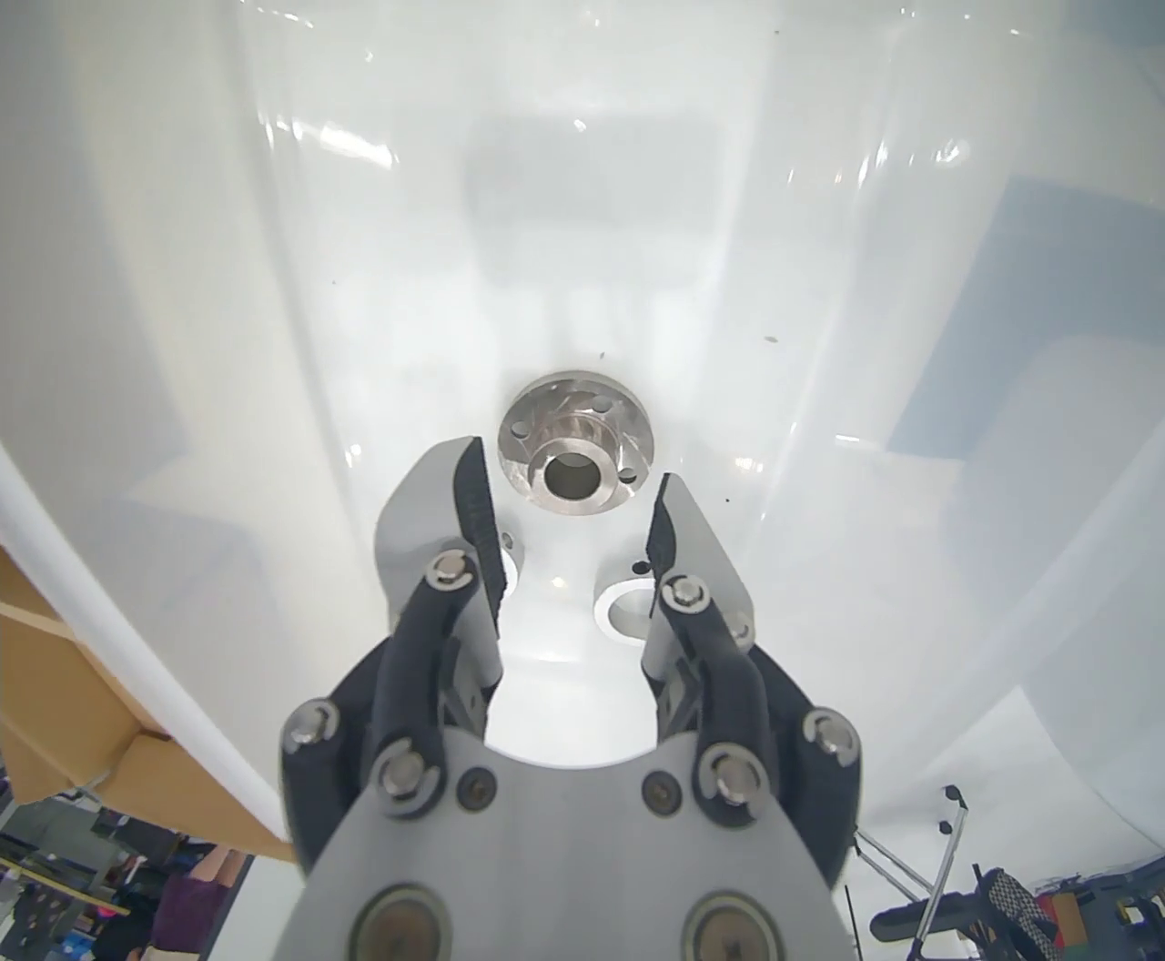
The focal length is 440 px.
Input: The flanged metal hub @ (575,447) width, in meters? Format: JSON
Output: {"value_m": 0.054}
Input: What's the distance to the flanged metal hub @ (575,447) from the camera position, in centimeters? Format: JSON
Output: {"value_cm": 13.7}
